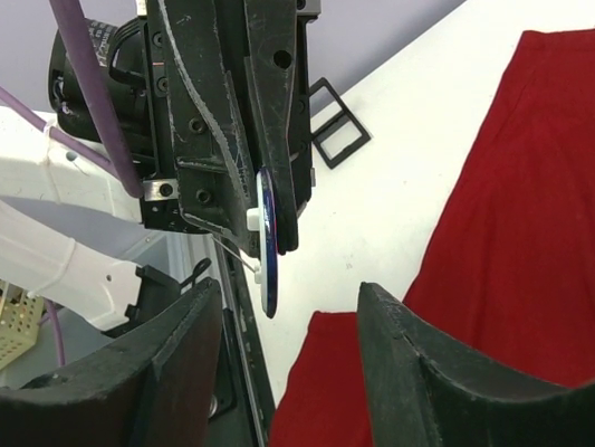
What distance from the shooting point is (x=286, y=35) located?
194 mm

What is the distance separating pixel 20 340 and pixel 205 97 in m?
0.88

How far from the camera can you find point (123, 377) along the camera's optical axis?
0.244ft

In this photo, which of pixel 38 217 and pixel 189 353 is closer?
pixel 189 353

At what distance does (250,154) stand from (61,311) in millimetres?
860

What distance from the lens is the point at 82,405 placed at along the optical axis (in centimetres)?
5.2

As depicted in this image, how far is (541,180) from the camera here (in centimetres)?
47.0

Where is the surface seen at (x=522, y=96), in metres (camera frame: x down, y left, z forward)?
(-0.140, -0.250, 0.537)

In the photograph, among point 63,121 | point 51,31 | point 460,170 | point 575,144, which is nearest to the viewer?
point 63,121

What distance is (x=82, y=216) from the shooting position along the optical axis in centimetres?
79.0

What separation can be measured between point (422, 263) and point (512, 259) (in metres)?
0.09

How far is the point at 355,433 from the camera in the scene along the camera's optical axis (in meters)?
0.45

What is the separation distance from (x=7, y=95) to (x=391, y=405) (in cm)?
36.0

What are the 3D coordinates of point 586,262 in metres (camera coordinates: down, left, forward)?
(0.033, -0.248, 0.412)

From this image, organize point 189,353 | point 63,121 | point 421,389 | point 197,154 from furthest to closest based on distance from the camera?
point 63,121
point 197,154
point 189,353
point 421,389

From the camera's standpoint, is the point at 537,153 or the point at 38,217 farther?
the point at 38,217

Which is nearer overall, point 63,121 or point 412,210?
point 63,121

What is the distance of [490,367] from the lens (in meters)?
0.08

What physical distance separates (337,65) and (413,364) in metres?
0.70

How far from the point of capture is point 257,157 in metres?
0.17

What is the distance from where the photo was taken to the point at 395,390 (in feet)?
0.30

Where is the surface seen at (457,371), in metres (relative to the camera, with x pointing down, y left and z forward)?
(0.024, -0.026, 0.078)

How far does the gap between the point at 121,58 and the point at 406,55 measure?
0.53m
